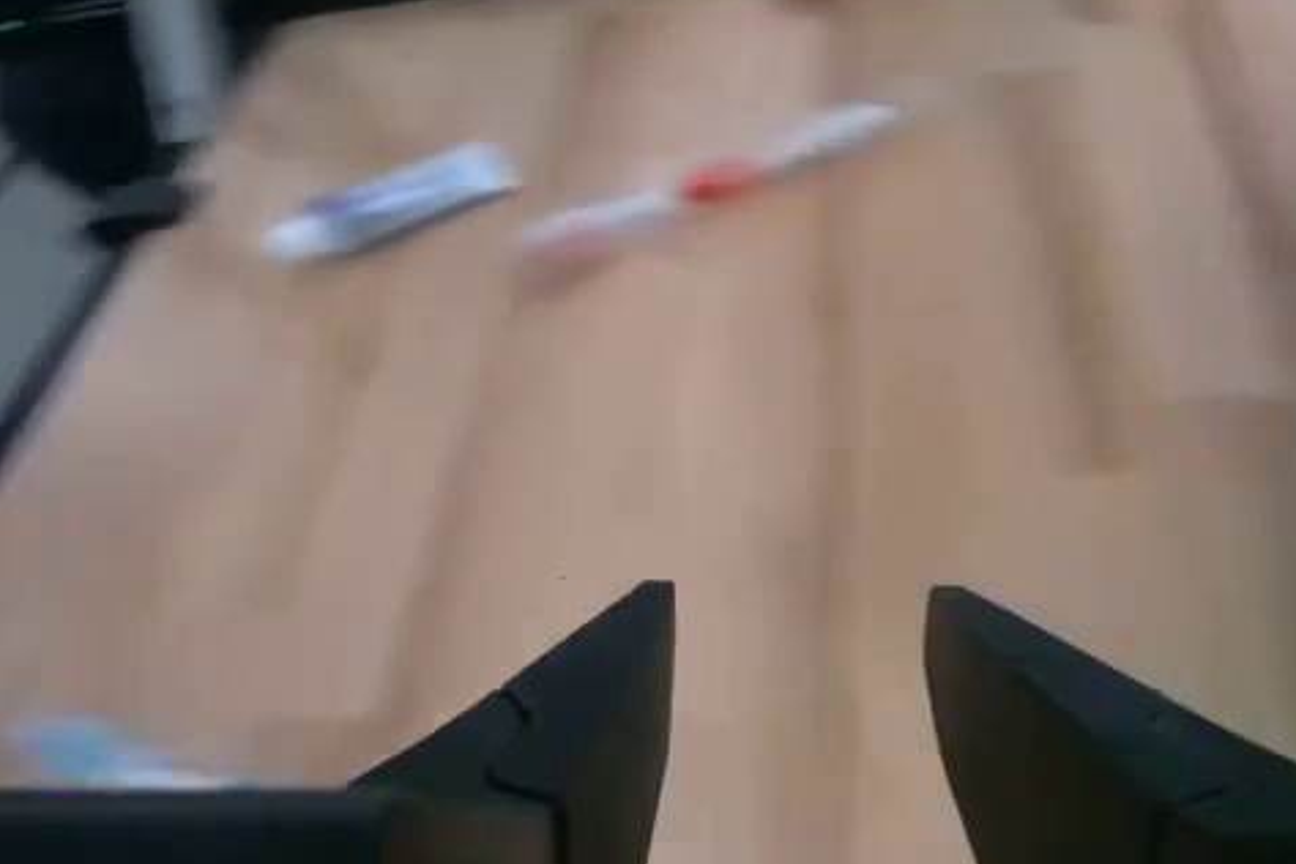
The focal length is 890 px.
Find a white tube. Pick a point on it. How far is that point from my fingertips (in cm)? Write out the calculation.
Where the fingertips would meet: at (819, 614), depth ≈ 10.9 cm
White tube: at (386, 200), depth ≈ 37.4 cm
Forward = object depth − fingertip depth = 37.4 − 10.9 = 26.5 cm
Right of the fingertips ≈ -15.7 cm
Down from the fingertips ≈ -13.0 cm
Total distance = √(forward² + right² + down²) = √(26.5² + (-15.7)² + (-13.0)²) = 33.4 cm
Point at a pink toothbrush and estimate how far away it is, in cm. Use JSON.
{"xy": [717, 170], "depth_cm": 35.6}
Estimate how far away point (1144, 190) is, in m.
0.321
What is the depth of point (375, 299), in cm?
36.4
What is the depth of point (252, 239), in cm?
40.3
